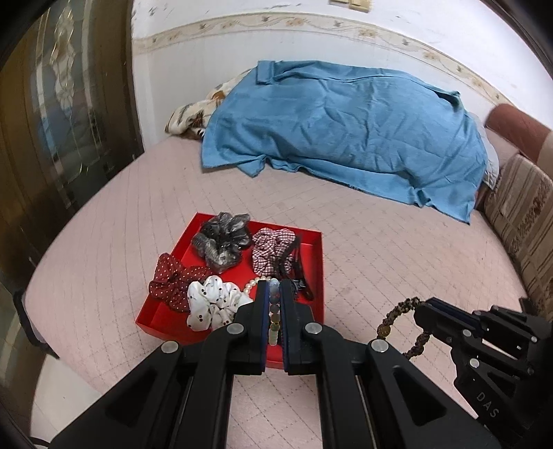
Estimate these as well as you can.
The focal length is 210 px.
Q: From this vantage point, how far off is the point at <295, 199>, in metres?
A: 0.499
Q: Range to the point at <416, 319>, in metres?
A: 0.125
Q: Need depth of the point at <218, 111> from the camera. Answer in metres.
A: 0.618
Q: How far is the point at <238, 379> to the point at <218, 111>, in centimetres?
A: 73.1
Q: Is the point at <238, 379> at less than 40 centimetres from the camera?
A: yes
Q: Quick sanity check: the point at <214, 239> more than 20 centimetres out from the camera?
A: yes
